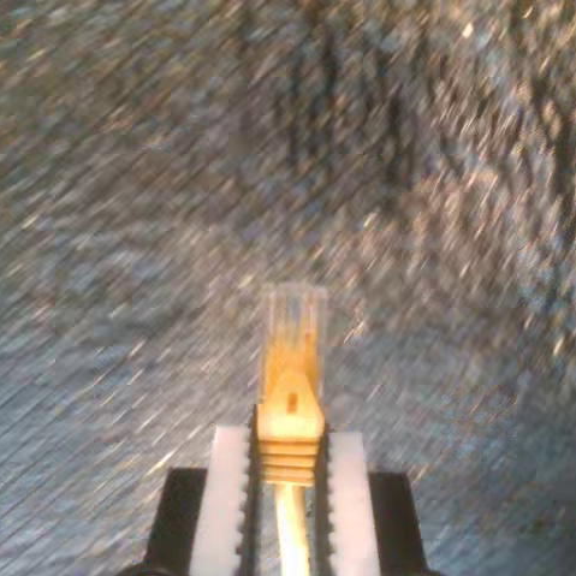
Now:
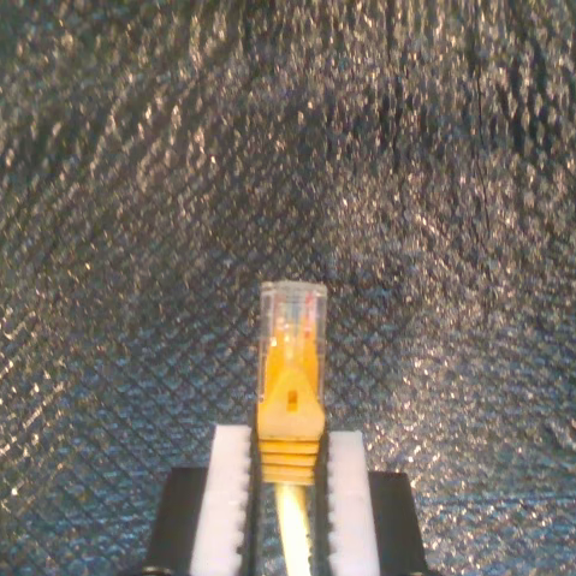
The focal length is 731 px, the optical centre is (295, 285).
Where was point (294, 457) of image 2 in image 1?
moved
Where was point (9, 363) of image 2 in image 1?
out of view
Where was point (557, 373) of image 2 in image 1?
hidden
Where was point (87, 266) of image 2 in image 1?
out of view
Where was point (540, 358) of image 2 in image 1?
hidden
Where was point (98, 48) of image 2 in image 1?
out of view
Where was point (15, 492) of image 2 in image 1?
out of view
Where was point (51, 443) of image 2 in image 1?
out of view
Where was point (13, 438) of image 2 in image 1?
out of view
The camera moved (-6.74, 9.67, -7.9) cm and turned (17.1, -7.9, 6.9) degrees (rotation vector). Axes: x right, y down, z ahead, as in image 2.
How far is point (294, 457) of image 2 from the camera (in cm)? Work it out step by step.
Same point in image 1: it moved, so can't triangulate
Depth ≈ 12.9 cm
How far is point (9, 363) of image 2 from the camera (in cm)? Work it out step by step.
Same point in image 1: out of view, so can't triangulate
Depth ≈ 36.1 cm
